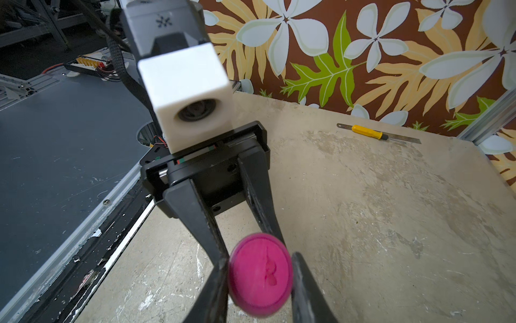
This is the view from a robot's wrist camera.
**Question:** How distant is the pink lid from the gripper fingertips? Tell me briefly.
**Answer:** 0.9 centimetres.

